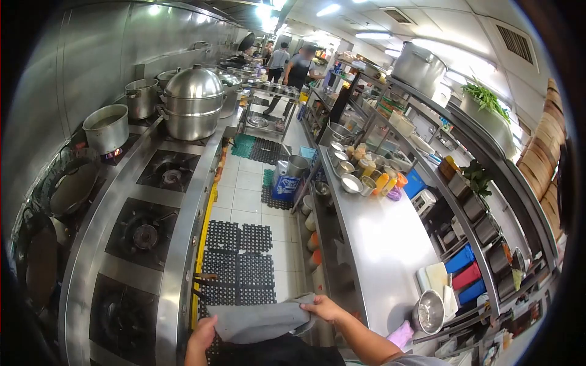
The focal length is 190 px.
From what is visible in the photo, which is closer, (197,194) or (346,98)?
(197,194)

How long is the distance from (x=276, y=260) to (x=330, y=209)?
61.7 cm

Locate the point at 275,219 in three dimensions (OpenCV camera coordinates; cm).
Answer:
(-11.3, 31.0, 180.8)

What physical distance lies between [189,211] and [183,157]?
36.6 centimetres

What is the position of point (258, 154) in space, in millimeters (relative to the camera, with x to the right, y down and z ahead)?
(-385, -435, 2435)

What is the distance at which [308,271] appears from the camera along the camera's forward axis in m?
1.330

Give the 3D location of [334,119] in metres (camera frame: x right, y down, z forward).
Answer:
(0.478, -0.694, 1.773)

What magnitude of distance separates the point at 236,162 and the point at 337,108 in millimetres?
1311

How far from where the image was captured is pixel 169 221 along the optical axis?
2.187 ft

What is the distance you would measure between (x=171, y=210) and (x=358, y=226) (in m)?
0.926

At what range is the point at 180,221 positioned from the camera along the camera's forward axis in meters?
0.686

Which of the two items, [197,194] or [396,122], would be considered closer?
[197,194]

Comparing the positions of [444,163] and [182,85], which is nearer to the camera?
[444,163]

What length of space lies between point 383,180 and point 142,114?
1.666 meters

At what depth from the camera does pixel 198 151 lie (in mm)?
1101

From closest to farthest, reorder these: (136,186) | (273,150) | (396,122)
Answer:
1. (136,186)
2. (396,122)
3. (273,150)

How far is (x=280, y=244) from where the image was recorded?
5.342ft

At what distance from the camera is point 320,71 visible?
4350 millimetres

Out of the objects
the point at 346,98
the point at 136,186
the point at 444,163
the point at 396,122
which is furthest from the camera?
the point at 346,98

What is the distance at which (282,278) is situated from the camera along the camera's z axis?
1394 mm

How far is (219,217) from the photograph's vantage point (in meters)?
1.631

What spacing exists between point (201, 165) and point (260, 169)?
4.270 ft

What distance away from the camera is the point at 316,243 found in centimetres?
131.4
